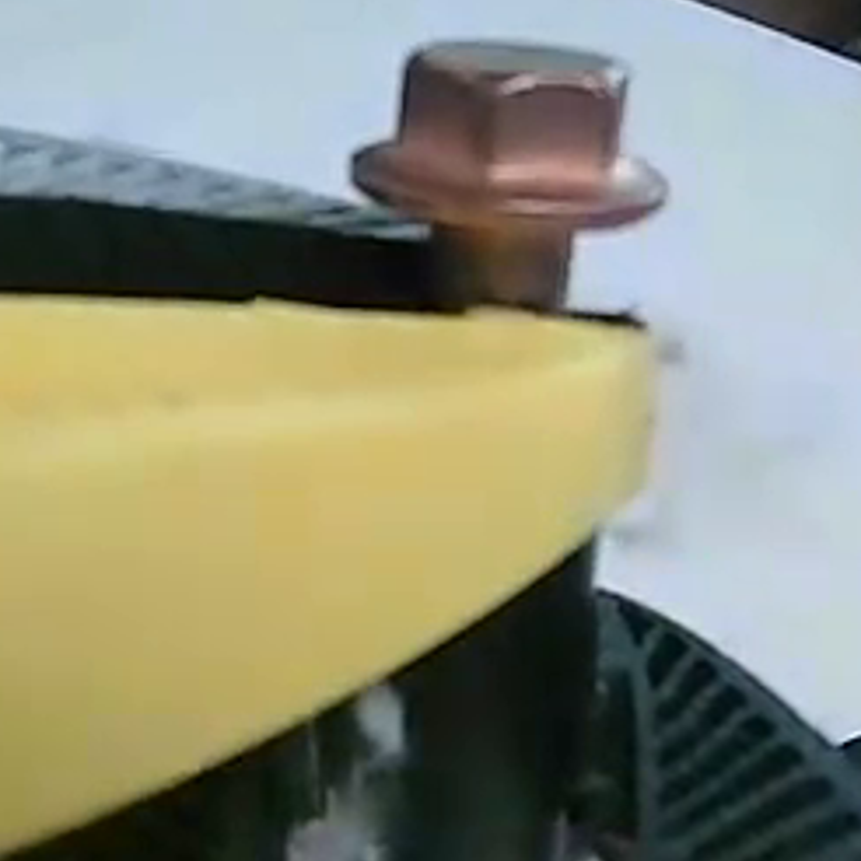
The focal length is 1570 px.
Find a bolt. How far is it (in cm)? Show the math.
Position in the image: (509, 141)
Edge pixels: (413, 51), (592, 229)
Apparent size = sqrt((592 - 413)^2 + (229 - 51)^2) = 252 px
True size ≈ 1.8 cm
Depth = focal length * true size / apparent size = 1570 * 1.8 / 252 = 11.2 cm
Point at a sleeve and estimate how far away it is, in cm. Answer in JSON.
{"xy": [495, 677], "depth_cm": 11.6}
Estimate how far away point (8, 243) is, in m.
0.108
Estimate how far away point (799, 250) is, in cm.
43.3
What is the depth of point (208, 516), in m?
0.080
